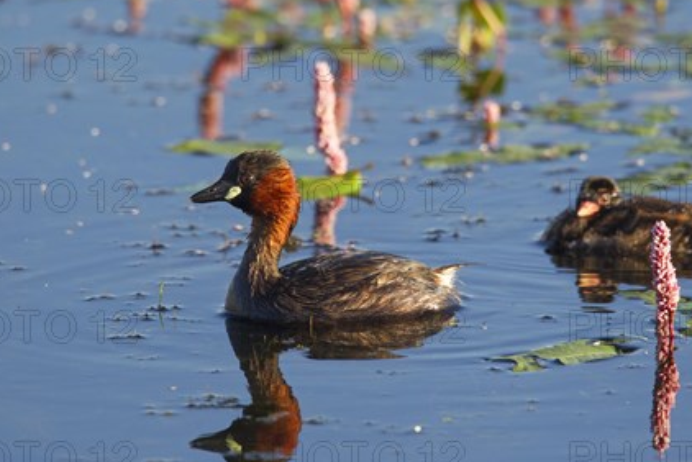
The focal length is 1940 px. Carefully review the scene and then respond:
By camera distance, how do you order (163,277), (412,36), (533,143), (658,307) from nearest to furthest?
(658,307), (163,277), (533,143), (412,36)

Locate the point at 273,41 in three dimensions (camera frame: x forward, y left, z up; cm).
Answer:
(1757, 66, 171)

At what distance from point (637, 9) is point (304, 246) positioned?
23.1 ft

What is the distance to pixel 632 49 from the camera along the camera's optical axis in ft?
55.9

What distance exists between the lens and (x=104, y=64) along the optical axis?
1684 cm

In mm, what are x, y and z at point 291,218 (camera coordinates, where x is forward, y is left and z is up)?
(11468, 324, 73)

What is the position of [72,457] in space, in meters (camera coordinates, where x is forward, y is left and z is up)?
(8.80, 1.23, -1.03)

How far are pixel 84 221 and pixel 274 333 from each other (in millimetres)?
2469

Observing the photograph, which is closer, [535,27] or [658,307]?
[658,307]

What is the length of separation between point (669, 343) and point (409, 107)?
20.8 feet

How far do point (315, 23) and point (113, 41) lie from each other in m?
1.89

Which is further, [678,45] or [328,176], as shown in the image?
[678,45]

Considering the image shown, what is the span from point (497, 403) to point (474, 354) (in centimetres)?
85

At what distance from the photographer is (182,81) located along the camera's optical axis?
1648cm

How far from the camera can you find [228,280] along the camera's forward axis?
1175cm

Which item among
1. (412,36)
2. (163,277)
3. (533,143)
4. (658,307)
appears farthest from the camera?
(412,36)

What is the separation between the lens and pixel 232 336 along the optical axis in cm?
1072

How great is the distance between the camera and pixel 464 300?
1119 centimetres

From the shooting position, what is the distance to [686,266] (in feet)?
38.4

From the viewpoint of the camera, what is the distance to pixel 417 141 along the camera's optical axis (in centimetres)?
1471

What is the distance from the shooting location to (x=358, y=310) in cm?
1091

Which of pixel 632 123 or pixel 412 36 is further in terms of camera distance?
pixel 412 36

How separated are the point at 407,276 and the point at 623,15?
26.1 ft
